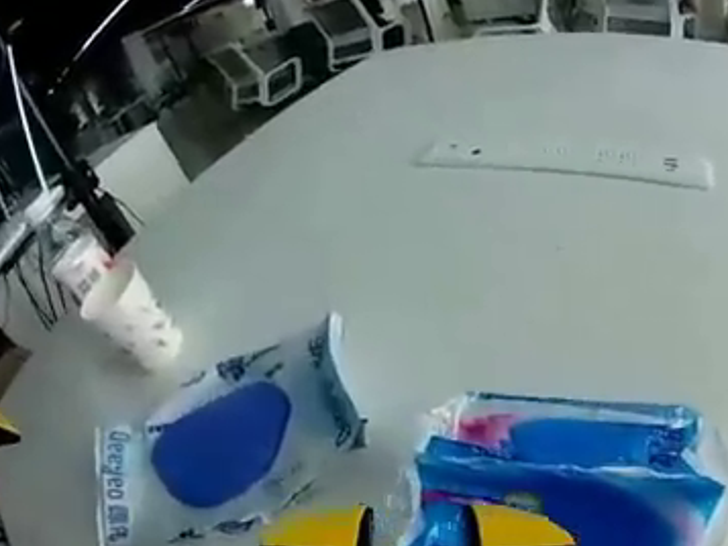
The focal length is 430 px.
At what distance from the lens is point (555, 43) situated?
683mm

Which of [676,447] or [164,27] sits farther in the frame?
[164,27]

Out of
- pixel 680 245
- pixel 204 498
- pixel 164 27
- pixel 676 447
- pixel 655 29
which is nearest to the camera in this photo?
pixel 676 447

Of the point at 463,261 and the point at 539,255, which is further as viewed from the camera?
the point at 463,261

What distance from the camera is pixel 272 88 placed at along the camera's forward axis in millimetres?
2839

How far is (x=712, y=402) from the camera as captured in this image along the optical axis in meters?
0.158

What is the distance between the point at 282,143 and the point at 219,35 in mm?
4757

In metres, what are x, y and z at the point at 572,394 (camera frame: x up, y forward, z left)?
(-0.061, 0.197, -0.106)

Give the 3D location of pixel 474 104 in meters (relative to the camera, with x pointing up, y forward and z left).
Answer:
(0.227, 0.532, -0.141)

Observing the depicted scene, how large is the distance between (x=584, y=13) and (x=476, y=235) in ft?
13.158

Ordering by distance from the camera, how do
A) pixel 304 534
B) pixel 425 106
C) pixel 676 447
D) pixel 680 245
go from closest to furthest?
pixel 304 534, pixel 676 447, pixel 680 245, pixel 425 106

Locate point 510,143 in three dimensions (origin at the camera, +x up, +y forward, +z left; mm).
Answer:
(137, 416, -149)

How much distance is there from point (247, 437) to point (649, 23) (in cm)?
243.7

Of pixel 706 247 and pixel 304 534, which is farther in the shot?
pixel 706 247

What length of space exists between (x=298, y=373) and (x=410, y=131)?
14.41 inches

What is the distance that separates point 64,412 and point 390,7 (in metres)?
3.307

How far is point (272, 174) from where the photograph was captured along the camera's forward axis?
0.575m

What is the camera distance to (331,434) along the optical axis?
21.8 centimetres

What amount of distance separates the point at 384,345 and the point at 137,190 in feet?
6.383

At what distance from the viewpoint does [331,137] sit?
1.978 ft

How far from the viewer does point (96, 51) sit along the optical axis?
3.886 metres

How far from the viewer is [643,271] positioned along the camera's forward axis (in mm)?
236

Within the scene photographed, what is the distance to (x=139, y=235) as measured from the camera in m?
0.629
